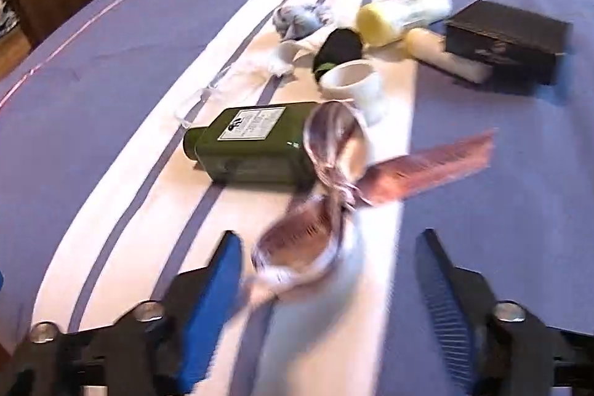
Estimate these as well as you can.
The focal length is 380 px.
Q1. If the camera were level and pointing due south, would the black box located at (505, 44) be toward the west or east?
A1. West.

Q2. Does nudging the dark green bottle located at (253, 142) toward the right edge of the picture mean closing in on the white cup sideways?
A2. Yes.

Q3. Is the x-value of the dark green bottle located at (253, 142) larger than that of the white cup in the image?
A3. No.

